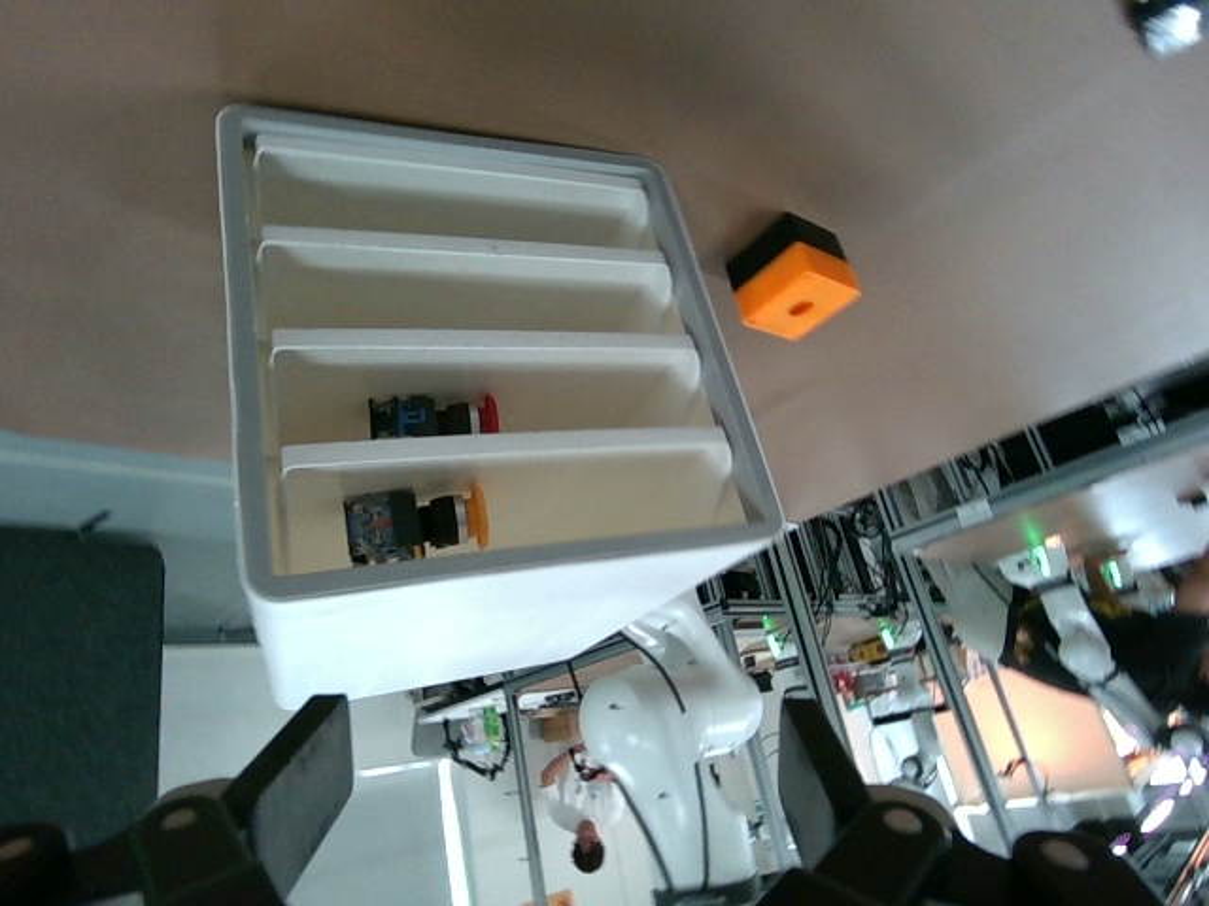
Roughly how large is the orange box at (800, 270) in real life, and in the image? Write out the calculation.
Physical span: about 9.9 cm
Endpoints: (741, 311), (837, 245)
Span in pixels = sqrt((837 - 741)^2 + (311 - 245)^2) = 116 px
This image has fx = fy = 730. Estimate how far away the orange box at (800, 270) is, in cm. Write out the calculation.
Distance from the camera = focal length * physical span / span in pixels = 730 * 9.9 / 116 = 62.3 cm
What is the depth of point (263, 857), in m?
0.12
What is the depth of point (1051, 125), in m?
0.57
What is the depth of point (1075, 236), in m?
0.73
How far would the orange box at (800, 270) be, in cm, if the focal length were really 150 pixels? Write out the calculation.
Distance from the camera = focal length * physical span / span in pixels = 150 * 9.9 / 116 = 12.8 cm
